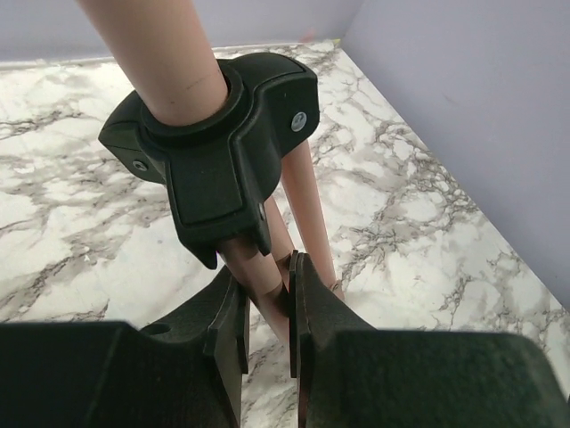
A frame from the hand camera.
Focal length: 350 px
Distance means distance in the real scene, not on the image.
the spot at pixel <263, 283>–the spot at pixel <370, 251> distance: 372mm
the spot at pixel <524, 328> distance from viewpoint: 518mm
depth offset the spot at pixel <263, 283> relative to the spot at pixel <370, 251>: -352mm
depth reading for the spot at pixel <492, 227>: 619mm
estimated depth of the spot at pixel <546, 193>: 577mm
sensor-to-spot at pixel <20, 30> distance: 373mm
